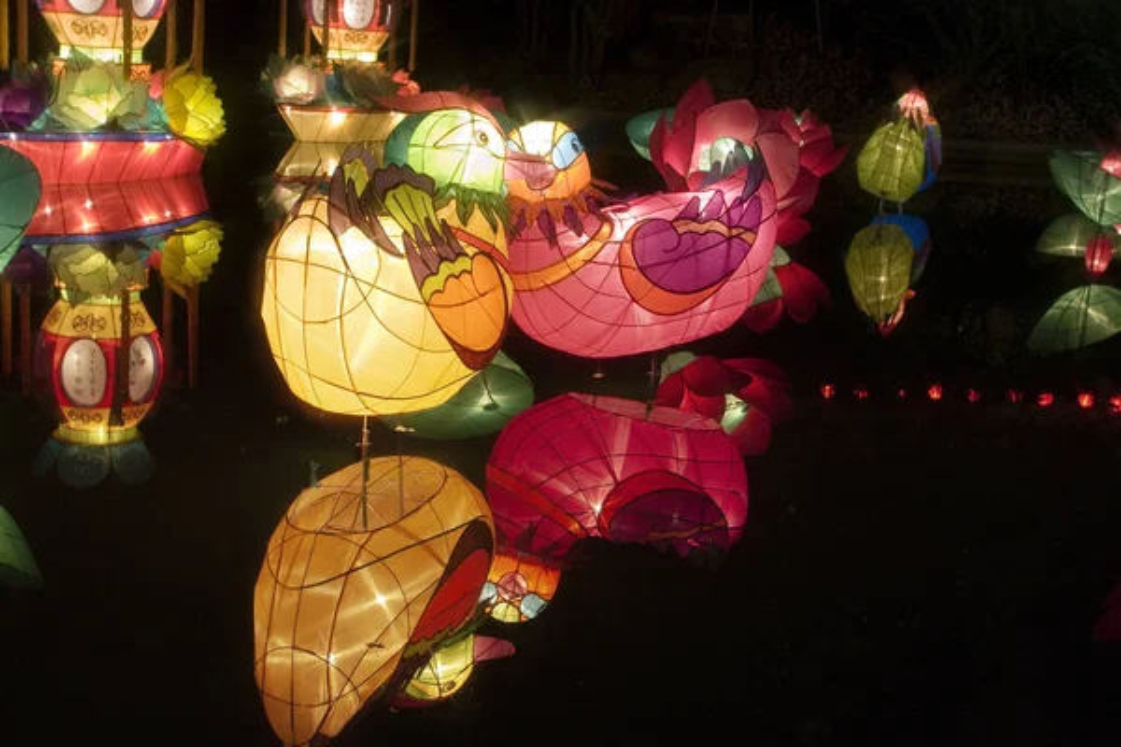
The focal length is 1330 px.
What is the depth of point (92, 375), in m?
3.062
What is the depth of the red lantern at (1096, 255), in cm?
520.7
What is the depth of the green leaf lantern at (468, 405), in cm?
292.4
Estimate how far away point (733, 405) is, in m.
3.223
